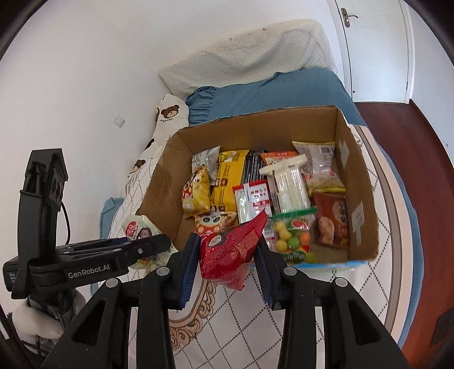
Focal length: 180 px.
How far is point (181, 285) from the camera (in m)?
0.07
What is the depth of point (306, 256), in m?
0.21
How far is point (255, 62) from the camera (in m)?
1.11
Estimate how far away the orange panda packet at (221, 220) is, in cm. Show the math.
True size ~ 6.8 cm
Edges: (195, 226), (236, 217)
Size in pixels = sqrt((236 - 195)**2 + (226 - 217)**2) = 42 px
Distance = focal length * true size / size in pixels = 180 * 6.8 / 42 = 29.1 cm
